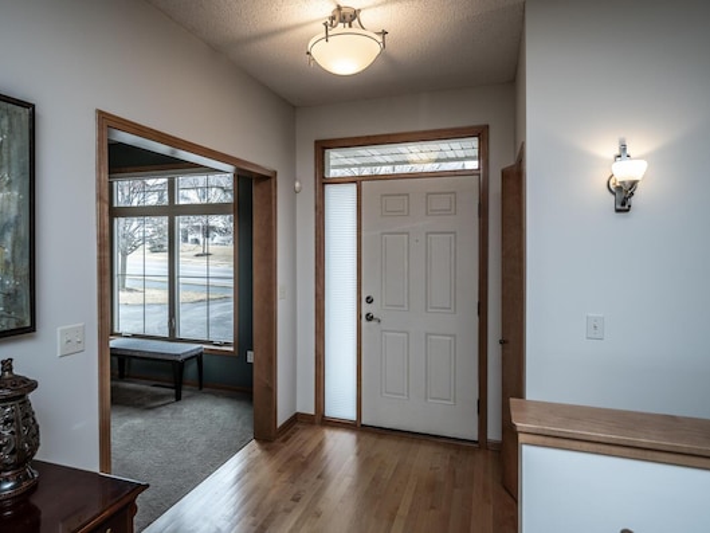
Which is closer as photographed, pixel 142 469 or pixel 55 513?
pixel 55 513

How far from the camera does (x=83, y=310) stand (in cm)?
181

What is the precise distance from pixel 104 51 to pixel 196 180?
2915 mm

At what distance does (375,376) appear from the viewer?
3.69 metres

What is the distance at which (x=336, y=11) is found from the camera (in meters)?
2.23

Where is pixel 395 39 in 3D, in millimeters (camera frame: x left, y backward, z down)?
(-232, -2620, -1327)

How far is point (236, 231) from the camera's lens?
456cm

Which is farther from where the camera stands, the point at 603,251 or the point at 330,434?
the point at 330,434

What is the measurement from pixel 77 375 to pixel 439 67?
2786 millimetres

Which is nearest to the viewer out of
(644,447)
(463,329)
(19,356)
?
(644,447)

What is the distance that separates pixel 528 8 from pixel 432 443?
9.60 ft

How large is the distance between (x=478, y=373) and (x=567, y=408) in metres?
2.26

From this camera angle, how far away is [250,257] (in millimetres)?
4548

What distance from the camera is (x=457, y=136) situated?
11.4 feet

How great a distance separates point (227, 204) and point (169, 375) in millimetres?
1969

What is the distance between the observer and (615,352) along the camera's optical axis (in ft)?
7.39

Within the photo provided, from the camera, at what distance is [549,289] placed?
2.33 m

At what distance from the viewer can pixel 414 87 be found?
11.2ft

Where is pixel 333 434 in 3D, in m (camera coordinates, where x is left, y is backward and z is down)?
(0.18, -3.61, 1.36)

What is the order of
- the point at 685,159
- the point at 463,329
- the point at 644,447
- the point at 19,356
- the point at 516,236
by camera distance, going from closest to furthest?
the point at 644,447
the point at 19,356
the point at 685,159
the point at 516,236
the point at 463,329

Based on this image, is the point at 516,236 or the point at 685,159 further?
the point at 516,236

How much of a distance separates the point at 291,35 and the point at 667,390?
266 centimetres

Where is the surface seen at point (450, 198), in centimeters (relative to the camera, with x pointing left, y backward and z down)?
(-73, -347, -53)
